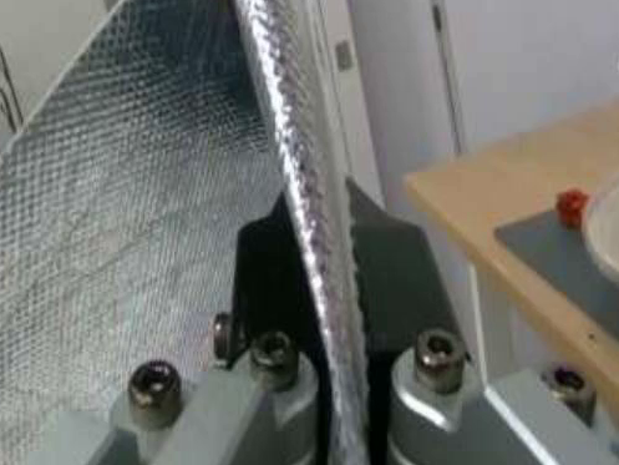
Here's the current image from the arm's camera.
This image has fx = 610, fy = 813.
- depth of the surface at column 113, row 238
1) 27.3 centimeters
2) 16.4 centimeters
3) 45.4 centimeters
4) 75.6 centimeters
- 2
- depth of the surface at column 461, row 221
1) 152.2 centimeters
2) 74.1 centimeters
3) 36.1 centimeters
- 2
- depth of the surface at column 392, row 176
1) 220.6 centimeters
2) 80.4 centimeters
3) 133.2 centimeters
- 3
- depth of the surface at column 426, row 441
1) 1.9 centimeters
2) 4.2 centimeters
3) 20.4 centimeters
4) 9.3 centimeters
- 4
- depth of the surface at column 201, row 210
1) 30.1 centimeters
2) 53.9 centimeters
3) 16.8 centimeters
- 3
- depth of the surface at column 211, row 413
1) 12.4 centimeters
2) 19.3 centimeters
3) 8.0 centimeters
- 3
